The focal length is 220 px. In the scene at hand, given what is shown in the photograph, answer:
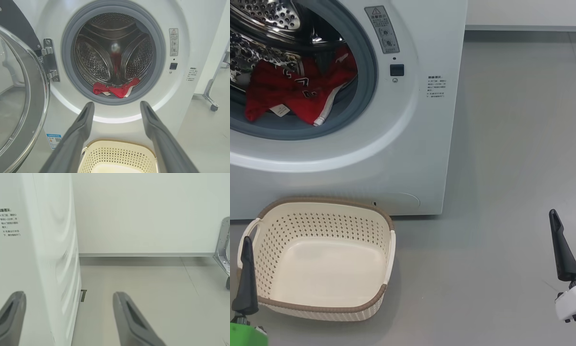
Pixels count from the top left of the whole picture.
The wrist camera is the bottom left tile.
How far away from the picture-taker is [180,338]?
0.695 metres

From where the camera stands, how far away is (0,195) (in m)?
0.305

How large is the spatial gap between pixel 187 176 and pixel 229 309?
47.6 cm

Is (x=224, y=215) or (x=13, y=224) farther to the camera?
(x=224, y=215)

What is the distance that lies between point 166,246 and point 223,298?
0.950 ft

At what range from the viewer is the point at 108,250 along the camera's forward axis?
1007mm

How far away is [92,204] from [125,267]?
0.329 m

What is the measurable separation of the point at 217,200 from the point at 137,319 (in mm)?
941

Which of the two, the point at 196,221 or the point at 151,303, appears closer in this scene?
the point at 151,303

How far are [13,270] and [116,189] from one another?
2.074 ft

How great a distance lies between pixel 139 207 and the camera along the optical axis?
935 millimetres

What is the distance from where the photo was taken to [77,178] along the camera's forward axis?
873mm

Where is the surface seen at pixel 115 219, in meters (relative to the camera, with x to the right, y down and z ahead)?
(-0.007, -0.159, 0.950)

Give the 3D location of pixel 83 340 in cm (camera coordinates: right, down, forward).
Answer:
(-9.7, 24.8, 66.4)

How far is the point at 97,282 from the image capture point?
37.90 inches

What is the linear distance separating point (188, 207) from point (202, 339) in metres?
0.491

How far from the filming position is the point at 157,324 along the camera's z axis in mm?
744

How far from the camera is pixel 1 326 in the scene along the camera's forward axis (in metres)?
0.076

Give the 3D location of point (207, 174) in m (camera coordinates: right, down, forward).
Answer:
(0.305, -0.283, 0.896)

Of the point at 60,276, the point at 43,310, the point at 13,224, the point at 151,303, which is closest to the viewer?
the point at 13,224

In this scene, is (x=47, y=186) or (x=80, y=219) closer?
(x=47, y=186)

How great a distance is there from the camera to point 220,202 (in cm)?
94.3

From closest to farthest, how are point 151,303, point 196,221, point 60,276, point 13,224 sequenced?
1. point 13,224
2. point 60,276
3. point 151,303
4. point 196,221
